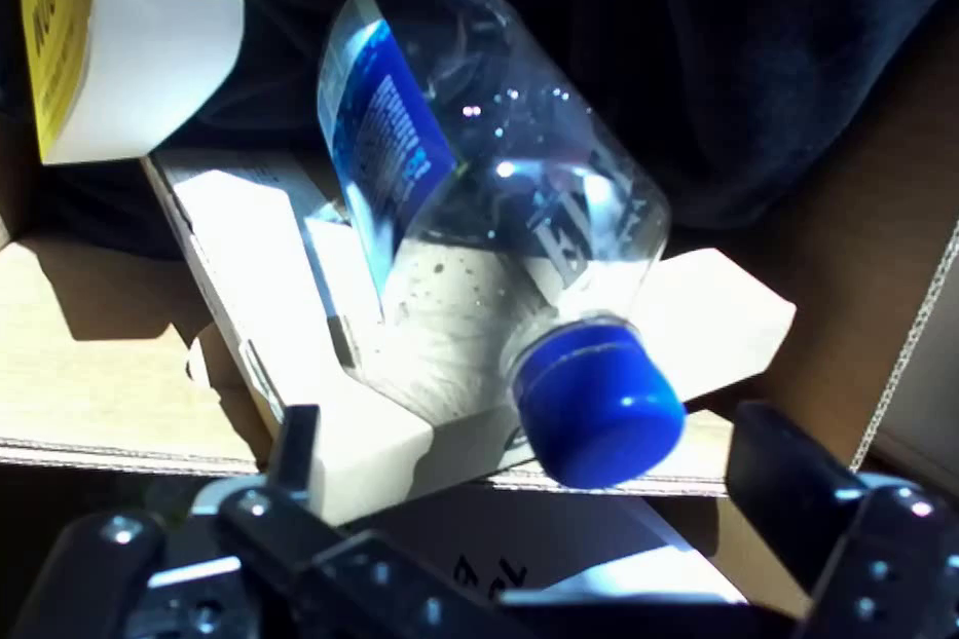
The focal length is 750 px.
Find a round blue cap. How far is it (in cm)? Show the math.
Location: (602, 414)
Endpoints: (550, 334), (637, 476)
Span in the image = √((637 - 550)² + (476 - 334)²) = 167 px
Real span ≈ 3.2 cm
Depth = focal length · real span / span in the image = 750 · 3.2 / 167 = 14.4 cm
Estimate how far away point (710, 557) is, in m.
0.267
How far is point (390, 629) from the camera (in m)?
0.083
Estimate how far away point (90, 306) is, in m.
0.300
